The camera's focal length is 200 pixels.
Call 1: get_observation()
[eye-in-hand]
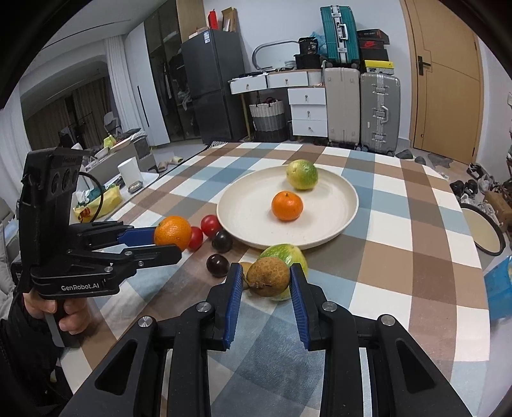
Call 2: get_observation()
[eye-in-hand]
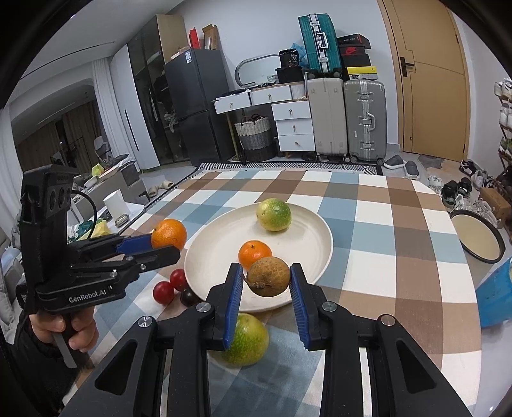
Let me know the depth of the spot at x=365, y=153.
154.4 centimeters.
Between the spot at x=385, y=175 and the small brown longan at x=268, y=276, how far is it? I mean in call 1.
36.3 centimeters.
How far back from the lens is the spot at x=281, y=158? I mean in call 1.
46.4 centimeters.
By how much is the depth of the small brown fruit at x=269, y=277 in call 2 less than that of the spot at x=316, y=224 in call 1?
15.3 centimeters.
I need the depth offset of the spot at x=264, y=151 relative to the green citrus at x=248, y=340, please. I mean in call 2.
189.2 centimeters.
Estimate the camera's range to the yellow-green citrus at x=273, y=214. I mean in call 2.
28.8 centimeters.
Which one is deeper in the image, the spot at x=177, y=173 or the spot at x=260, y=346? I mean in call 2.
The spot at x=177, y=173.
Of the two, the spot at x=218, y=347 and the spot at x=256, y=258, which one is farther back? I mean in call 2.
The spot at x=256, y=258.
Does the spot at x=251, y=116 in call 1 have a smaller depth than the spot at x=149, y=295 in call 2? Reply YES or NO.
NO.
